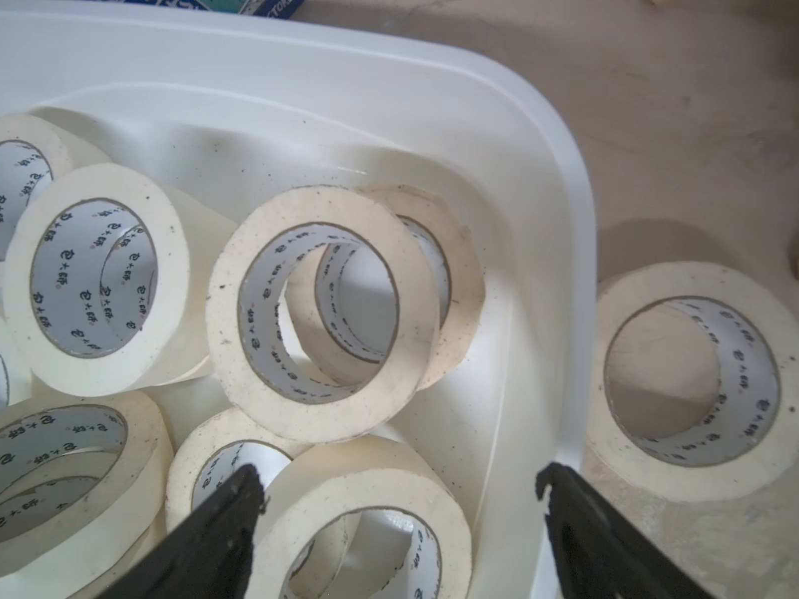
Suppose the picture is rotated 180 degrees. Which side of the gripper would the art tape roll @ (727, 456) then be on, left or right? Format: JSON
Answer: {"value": "left"}
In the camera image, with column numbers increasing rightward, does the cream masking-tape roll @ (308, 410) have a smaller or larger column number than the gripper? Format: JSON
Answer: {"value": "smaller"}
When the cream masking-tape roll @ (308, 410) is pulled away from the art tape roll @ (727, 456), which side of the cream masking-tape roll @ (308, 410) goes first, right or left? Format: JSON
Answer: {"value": "left"}
